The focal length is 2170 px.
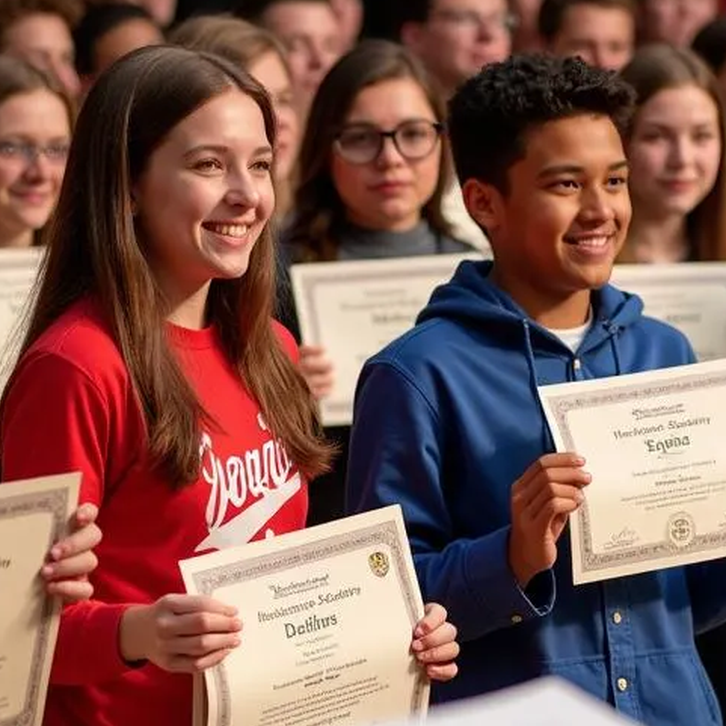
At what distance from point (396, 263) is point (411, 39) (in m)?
1.87

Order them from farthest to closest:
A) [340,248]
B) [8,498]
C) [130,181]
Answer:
[340,248] > [130,181] > [8,498]

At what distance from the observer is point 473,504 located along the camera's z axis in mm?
2825

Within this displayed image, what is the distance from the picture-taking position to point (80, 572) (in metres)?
2.33

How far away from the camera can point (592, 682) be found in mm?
2763

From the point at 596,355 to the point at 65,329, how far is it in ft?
2.48

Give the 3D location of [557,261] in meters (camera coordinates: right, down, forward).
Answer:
(0.26, -0.14, 2.91)

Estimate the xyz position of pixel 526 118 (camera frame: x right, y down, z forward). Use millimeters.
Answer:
(221, -331, 2940)

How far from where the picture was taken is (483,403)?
2.84 meters

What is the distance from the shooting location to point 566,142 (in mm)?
2929

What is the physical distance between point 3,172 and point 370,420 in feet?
4.72

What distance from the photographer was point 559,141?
9.60 ft

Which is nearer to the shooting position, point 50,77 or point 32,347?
point 32,347

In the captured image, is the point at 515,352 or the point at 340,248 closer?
the point at 515,352

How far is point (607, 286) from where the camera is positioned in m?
3.04

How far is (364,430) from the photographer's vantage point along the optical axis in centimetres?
285

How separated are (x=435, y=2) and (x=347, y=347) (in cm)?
193

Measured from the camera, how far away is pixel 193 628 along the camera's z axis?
2397 millimetres

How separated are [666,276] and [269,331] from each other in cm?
134

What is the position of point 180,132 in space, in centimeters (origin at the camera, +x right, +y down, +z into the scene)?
(-23, -29, 272)

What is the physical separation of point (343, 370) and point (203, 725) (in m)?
1.40

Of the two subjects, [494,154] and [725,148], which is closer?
[494,154]

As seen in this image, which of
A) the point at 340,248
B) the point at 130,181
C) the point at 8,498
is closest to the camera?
the point at 8,498
